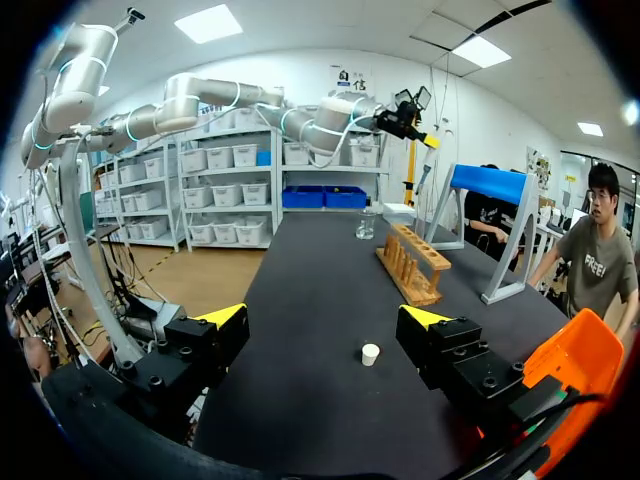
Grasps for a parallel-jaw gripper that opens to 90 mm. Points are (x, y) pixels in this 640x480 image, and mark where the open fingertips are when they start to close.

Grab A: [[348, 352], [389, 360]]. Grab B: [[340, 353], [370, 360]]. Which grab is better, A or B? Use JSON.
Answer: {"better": "A", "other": "finger_hits_object"}

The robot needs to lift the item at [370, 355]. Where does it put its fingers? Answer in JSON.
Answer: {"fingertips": [[352, 356], [383, 361]]}

